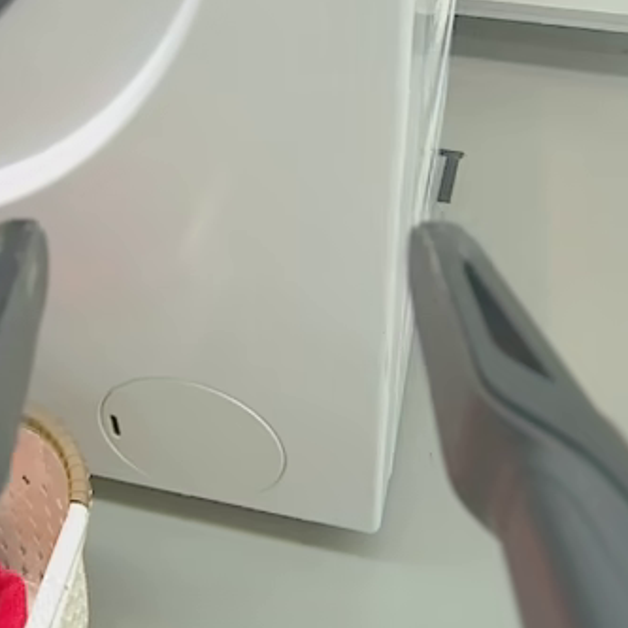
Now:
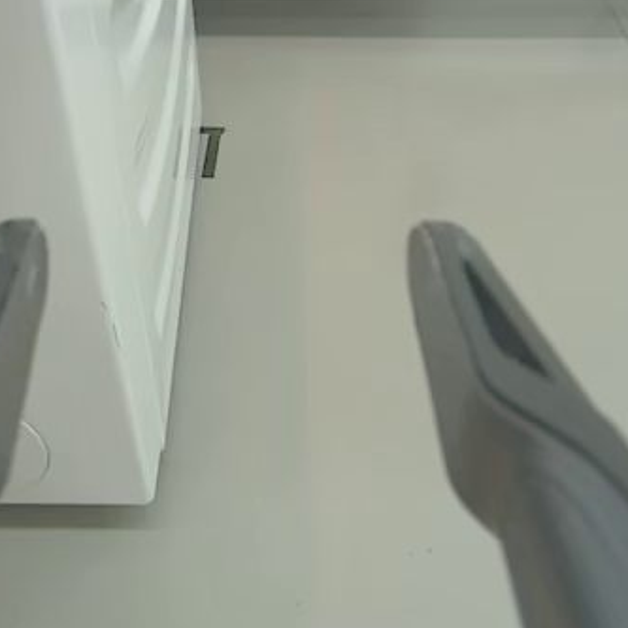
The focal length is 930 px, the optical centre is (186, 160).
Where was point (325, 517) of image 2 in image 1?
hidden
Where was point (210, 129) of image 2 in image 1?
[449, 152]
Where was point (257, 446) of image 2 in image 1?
hidden
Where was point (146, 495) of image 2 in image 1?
[373, 523]
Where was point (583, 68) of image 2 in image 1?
out of view
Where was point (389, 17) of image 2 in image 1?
out of view
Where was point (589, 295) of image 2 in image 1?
out of view
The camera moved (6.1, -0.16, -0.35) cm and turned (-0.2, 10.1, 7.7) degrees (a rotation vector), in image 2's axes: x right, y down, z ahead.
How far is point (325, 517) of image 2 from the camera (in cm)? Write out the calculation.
Same point in image 1: hidden, so can't triangulate
Depth by eye ≈ 55.3 cm
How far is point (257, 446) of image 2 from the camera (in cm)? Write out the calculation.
Same point in image 1: hidden, so can't triangulate
Depth by eye ≈ 59.6 cm
